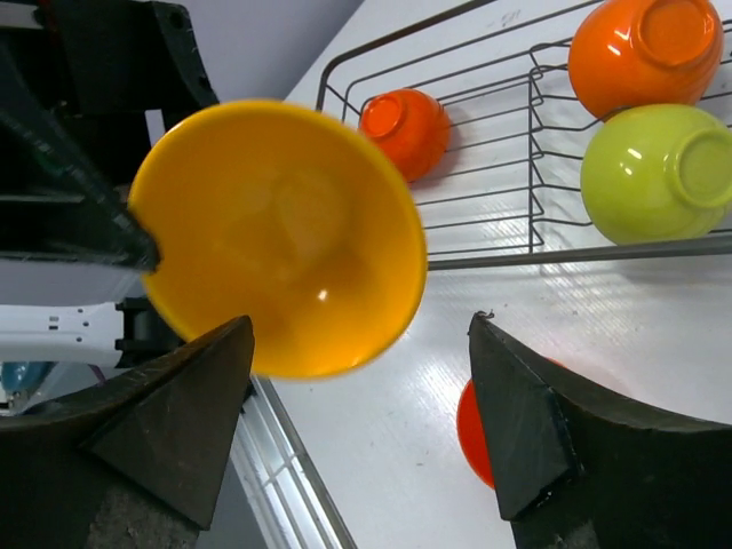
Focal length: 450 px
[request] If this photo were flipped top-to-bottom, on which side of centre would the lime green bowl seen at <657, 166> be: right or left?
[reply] Right
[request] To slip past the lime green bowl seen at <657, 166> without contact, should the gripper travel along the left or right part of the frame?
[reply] Left
